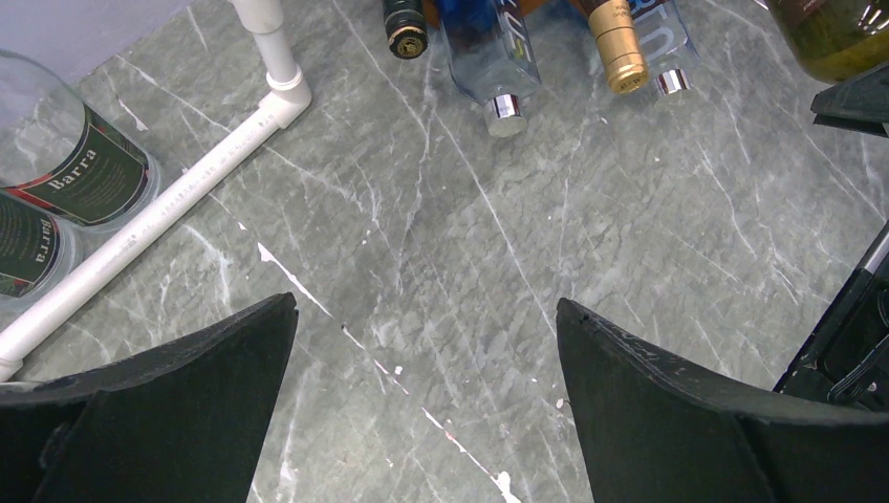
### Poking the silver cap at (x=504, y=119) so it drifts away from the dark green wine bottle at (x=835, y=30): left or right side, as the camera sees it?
Right.

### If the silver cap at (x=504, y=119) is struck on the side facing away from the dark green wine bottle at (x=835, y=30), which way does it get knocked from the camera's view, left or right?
Right.

